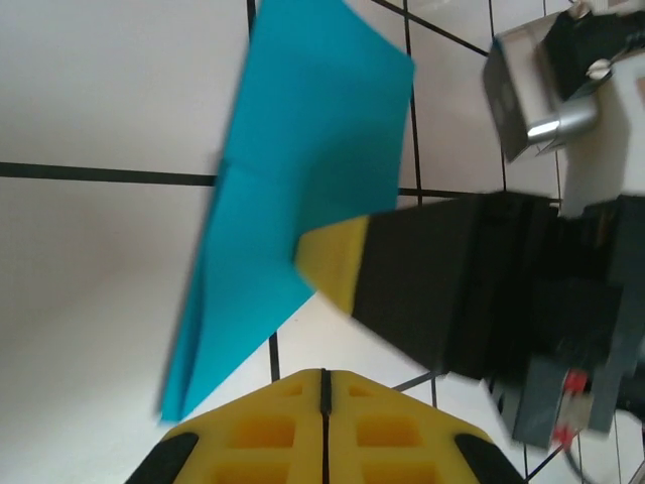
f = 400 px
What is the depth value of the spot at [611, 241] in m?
The depth is 0.096 m.
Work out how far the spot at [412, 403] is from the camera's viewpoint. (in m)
Roughly 0.073 m.
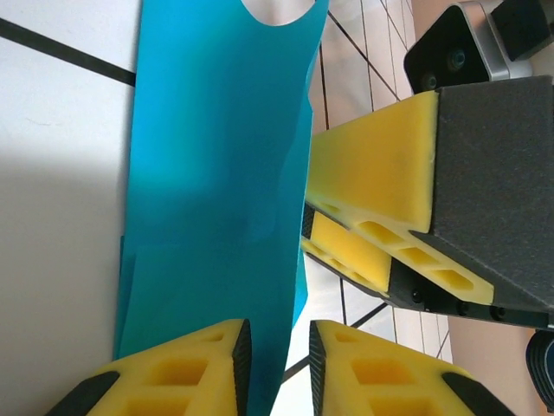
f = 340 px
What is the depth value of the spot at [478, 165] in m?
The depth is 0.077 m.
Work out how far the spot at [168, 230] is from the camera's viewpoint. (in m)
Roughly 0.096 m.
